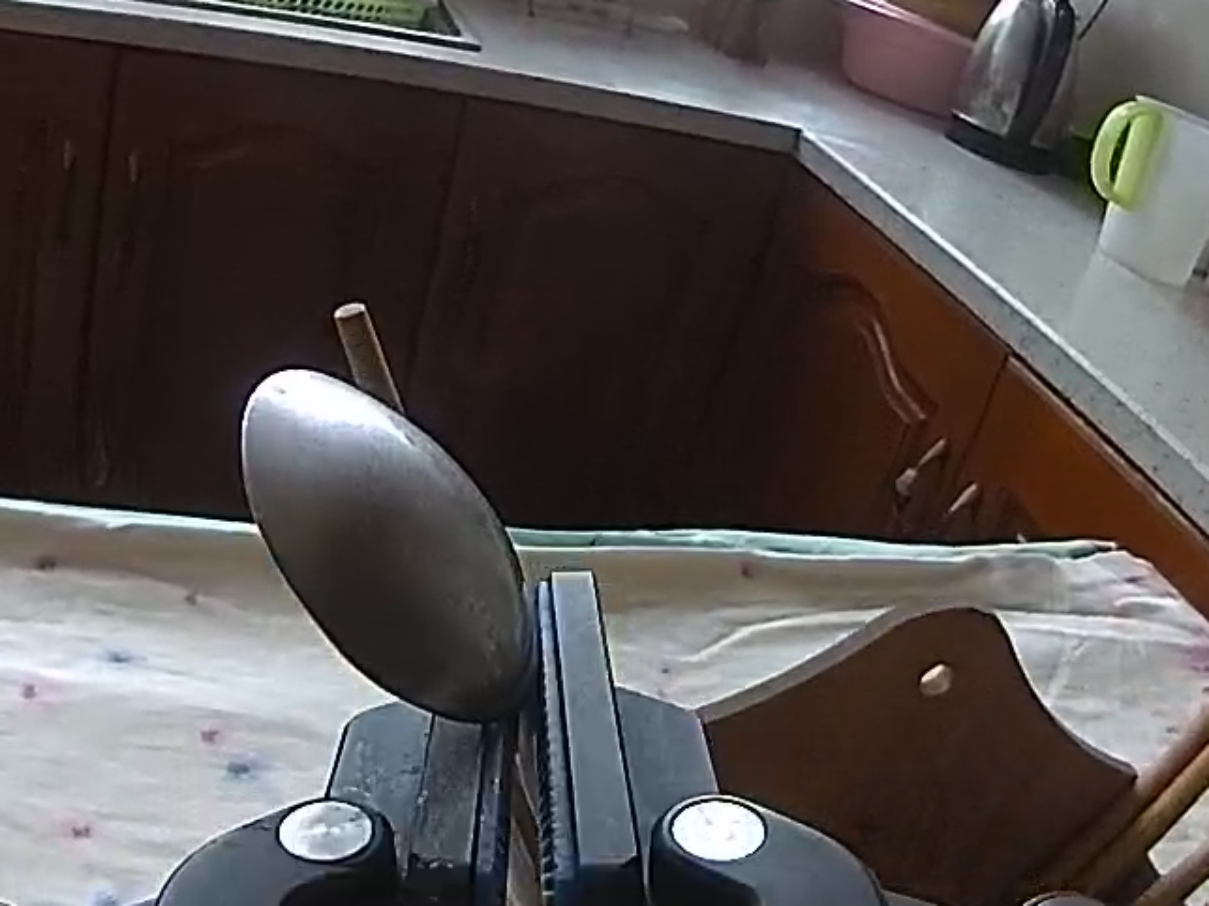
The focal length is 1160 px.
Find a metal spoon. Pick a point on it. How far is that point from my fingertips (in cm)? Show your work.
Where the fingertips would meet: at (505, 616), depth ≈ 13.1 cm
Metal spoon: at (382, 535), depth ≈ 9.5 cm
Forward = object depth − fingertip depth = 9.5 − 13.1 = -3.6 cm
Right of the fingertips ≈ -1.0 cm
Down from the fingertips ≈ -1.6 cm
Total distance = √(forward² + right² + down²) = √((-3.6)² + (-1.0)² + (-1.6)²) = 4.1 cm
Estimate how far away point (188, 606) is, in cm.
41.1
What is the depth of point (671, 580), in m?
0.481
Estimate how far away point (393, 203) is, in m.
1.188
